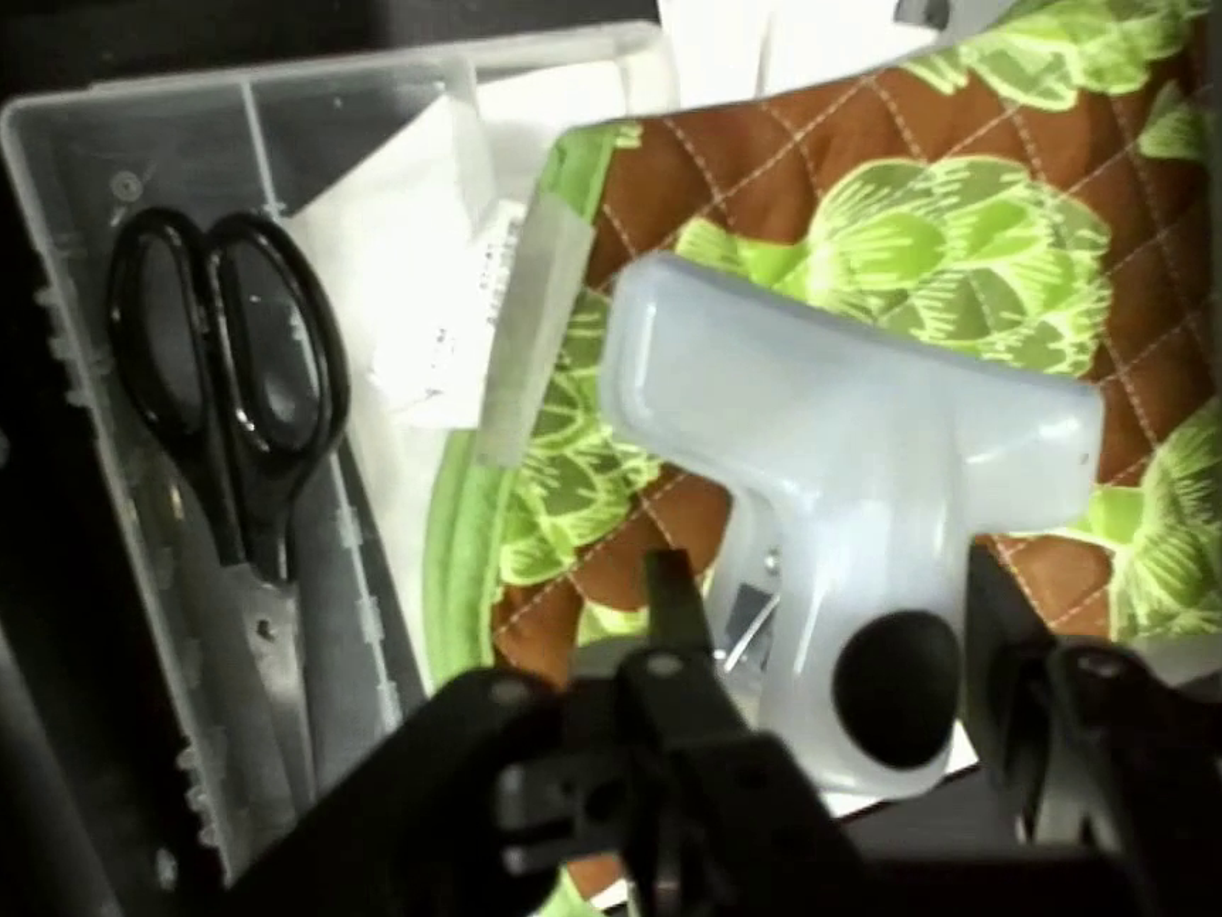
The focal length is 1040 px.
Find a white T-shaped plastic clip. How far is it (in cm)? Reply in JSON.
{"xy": [890, 448], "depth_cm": 15.5}
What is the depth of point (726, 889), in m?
0.084
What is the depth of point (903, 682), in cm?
15.1
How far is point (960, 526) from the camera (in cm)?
15.7
